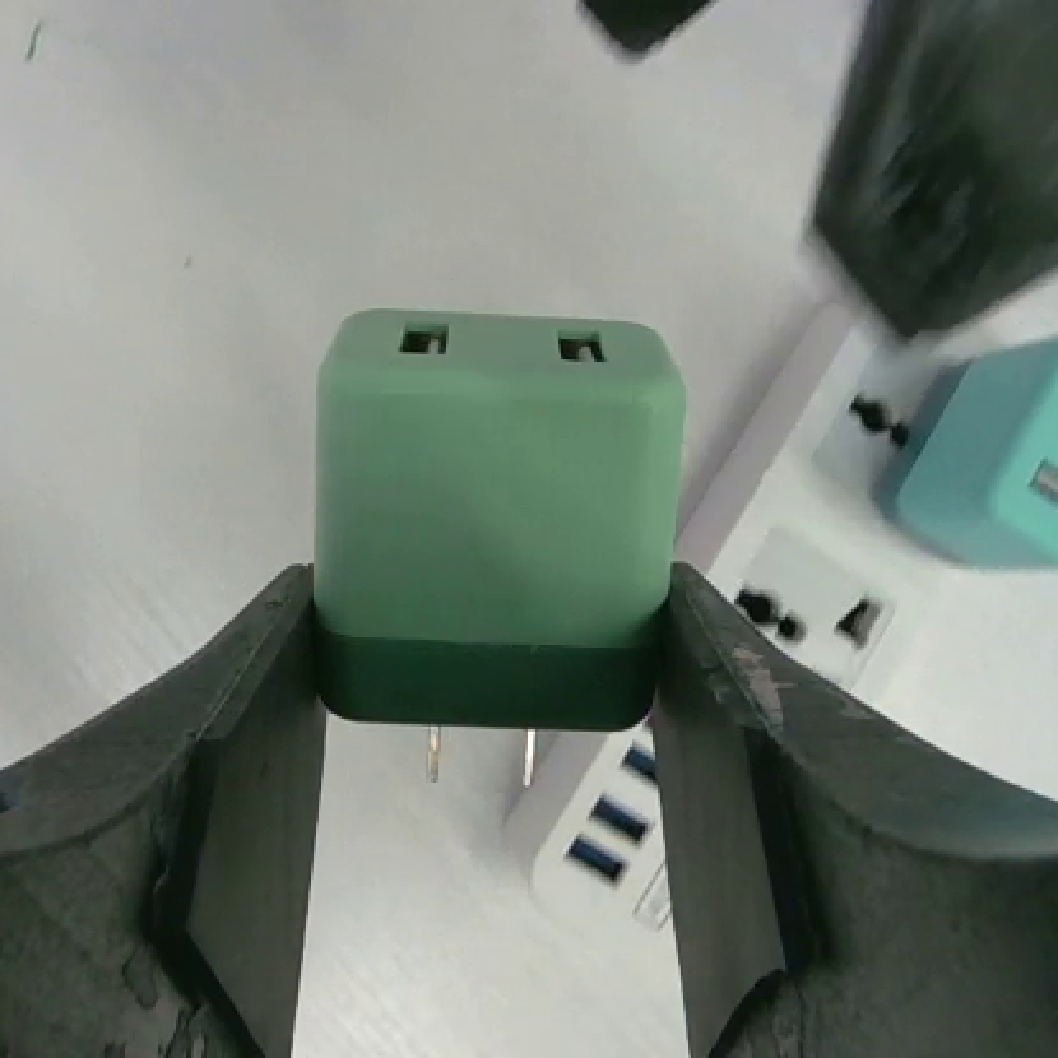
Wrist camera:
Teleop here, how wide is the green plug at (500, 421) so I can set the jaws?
The green plug at (500, 421) has a width of 3.8 centimeters.

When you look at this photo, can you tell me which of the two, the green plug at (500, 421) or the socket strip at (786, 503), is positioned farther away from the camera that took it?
Of the pair the green plug at (500, 421) and the socket strip at (786, 503), the one farther out is the socket strip.

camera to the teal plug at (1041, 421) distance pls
The teal plug at (1041, 421) appears at a camera distance of 19.3 centimeters.

